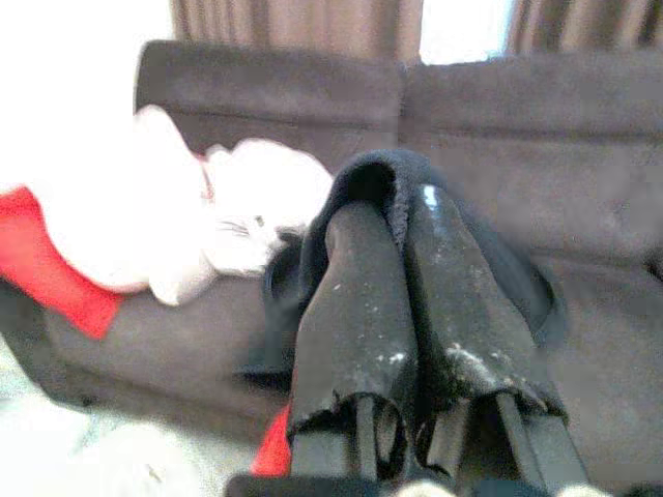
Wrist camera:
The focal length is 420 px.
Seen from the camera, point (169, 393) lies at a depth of 95.2 cm.
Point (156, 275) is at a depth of 86.4 cm.
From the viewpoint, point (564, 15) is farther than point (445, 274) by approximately 113.8 cm.
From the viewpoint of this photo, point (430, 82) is 114.3 cm away.
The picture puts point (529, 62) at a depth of 107.4 cm.
